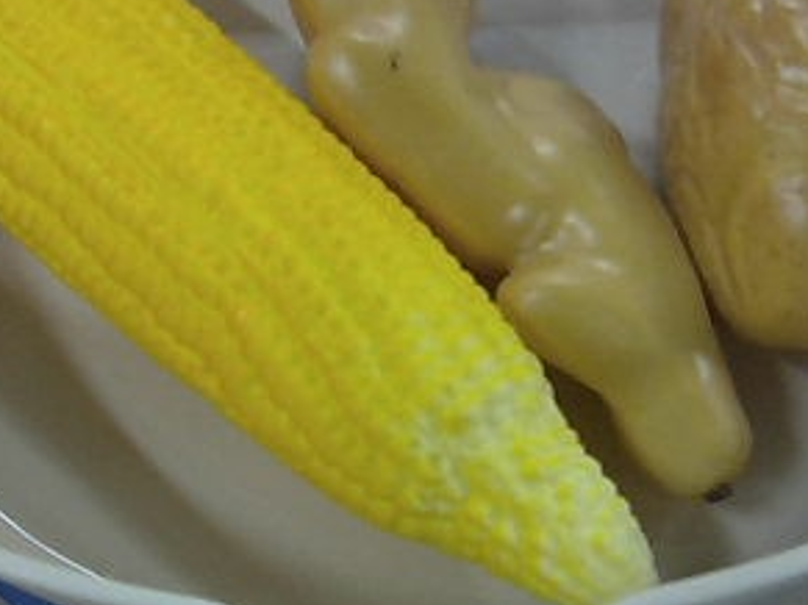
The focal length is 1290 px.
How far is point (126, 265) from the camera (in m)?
0.178
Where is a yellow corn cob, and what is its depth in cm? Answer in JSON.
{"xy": [93, 109], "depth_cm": 17.9}
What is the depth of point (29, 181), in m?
0.184
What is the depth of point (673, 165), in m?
0.189
